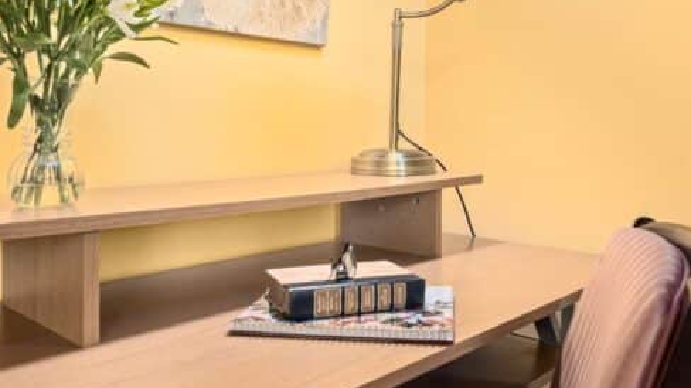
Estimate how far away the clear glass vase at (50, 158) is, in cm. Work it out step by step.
Opposite edges: (39, 119), (39, 206)
Physical size ≈ 11.8 cm
Apparent size = 206 − 119 = 87 px
Focal length ≈ 650 px
Depth = focal length × physical size / apparent size = 650 × 11.8 / 87 = 88.2 cm
